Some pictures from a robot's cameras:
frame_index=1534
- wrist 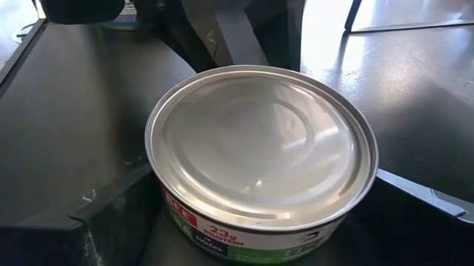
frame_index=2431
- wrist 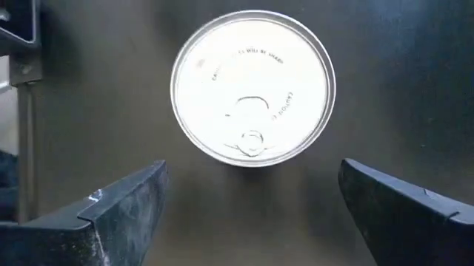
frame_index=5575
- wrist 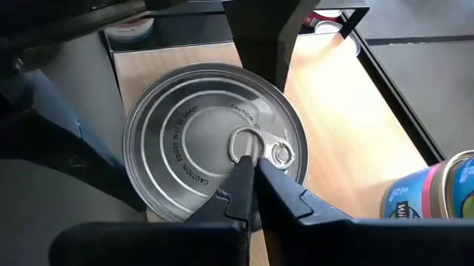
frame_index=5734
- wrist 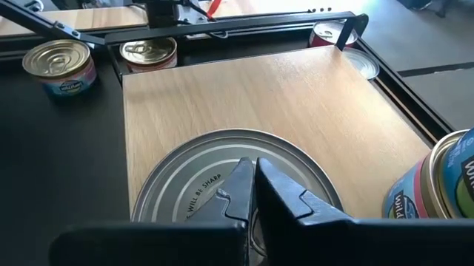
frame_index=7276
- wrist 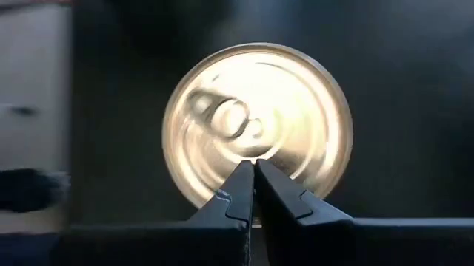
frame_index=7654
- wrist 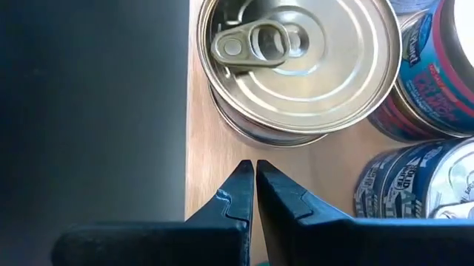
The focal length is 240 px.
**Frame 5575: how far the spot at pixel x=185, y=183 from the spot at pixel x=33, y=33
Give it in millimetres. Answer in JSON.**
{"result_mm": 72}

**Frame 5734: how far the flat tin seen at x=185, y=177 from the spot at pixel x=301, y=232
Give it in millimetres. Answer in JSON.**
{"result_mm": 75}

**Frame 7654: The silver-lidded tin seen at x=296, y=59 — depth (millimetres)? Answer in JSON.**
{"result_mm": 102}

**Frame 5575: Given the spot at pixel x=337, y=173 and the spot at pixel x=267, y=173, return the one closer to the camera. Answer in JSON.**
{"result": "spot at pixel x=267, y=173"}

